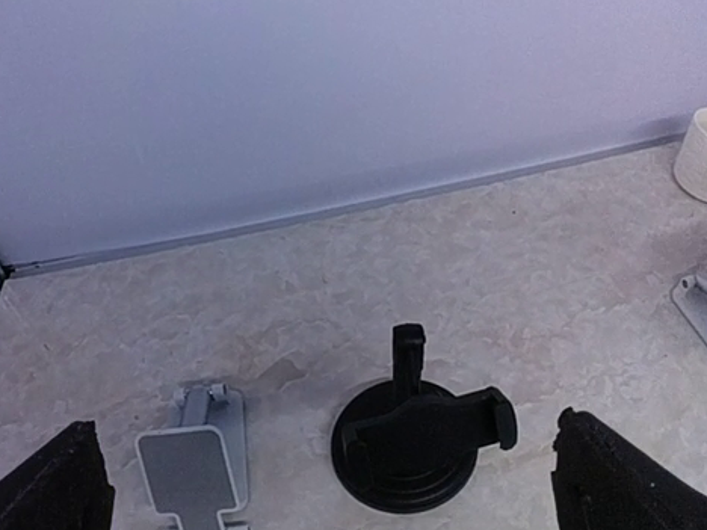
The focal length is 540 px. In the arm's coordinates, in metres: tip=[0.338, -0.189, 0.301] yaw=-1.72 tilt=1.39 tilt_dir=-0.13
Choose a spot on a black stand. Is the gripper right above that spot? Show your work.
Black stand: pixel (407, 438)
Where the gripper would land: below the picture
Gap right in the picture ≈ 0.025 m
Gap up in the picture ≈ 0.065 m
Picture right, in the arm's axes = (cos(yaw), sin(yaw)) = (cos(-1.72), sin(-1.72)) = (-0.149, -0.989)
Picture up, in the arm's axes = (-sin(yaw), cos(yaw)) = (0.989, -0.149)
Move = gap right * picture right + gap up * picture up = 0.025 * (-0.149, -0.989) + 0.065 * (0.989, -0.149) = (0.061, -0.034) m
Goal = tip + move = (0.338, -0.189) + (0.061, -0.034) = (0.399, -0.223) m
Distance to move = sqrt(0.061^2 + (-0.034)^2) = 0.070 m
Lined up (within 0.02 m)? 0.070 >= 0.02, so no
